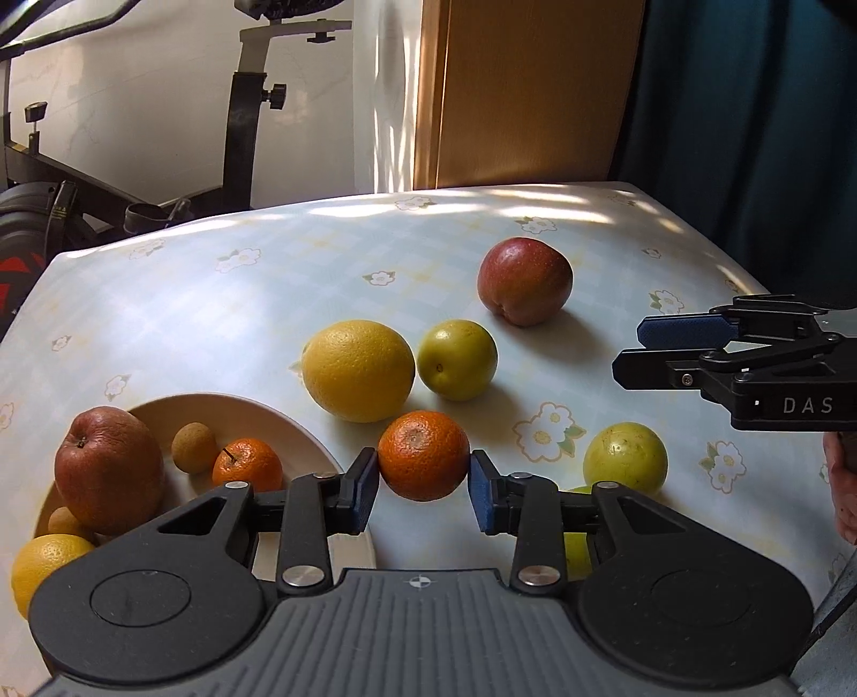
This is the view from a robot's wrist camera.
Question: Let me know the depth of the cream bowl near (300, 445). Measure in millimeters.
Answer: Estimated at 190 mm.

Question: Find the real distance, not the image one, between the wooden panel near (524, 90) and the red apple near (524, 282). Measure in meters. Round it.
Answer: Estimated: 0.35 m.

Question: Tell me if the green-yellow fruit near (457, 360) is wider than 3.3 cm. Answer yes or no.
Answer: Yes.

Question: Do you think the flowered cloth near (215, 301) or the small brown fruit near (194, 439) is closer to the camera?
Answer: The small brown fruit is the nearer one.

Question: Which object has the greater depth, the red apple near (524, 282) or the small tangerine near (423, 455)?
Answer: The red apple sits farther back.

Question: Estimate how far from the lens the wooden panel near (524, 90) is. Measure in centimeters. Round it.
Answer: Maybe 42 cm.

